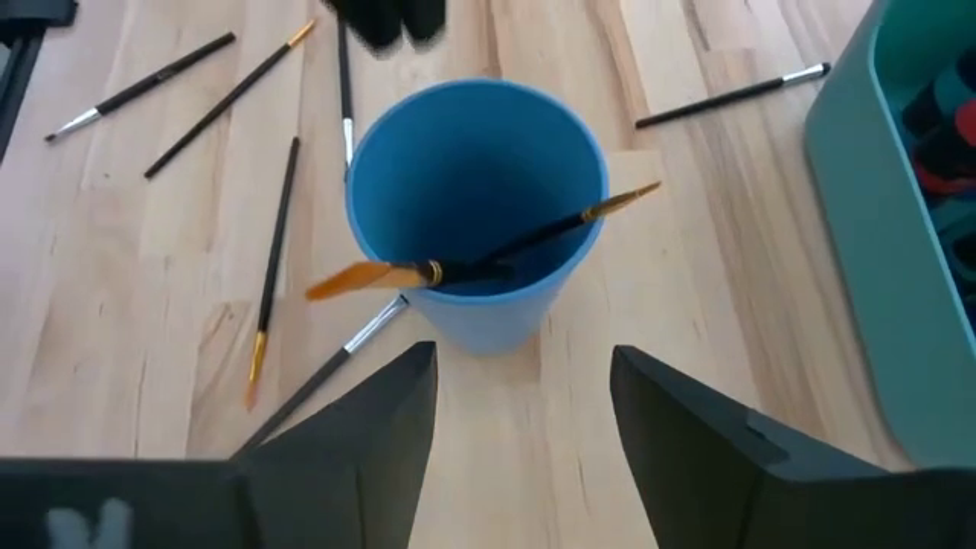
Is the thin black paintbrush @ column 285, row 48 at a distance of less than 7 inches from the tips of the gripper fingers?

no

Gripper-frame vertical error to the blue cup? Reply in plain English.

In the wrist view, the vertical jog that puts the tool tip in line with the blue cup is 1.1 inches up.

From the camera, how far is the blue cup? Reply in plain English.

The z-distance from the camera to the blue cup is 8.1 inches.

Which way is the brush shaft @ column 208, row 48 from the hand, and how far along each of the hand's axes? Reply in plain English.

Along the gripper's own axes, the brush shaft @ column 208, row 48 is offset from the fingertips by 8.2 inches to the left, 3.4 inches up and 11.3 inches forward.

How far laterally do the gripper fingers have to travel to be aligned with the blue cup? Reply in plain English.

The horizontal offset in the image from the tool tip to the blue cup is 0.5 inches to the left.

